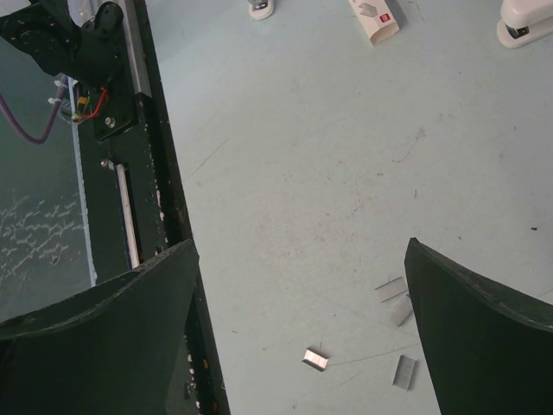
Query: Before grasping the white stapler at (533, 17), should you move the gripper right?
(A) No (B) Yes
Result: B
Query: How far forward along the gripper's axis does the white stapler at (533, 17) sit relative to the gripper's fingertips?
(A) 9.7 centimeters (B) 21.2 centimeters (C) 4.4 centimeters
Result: B
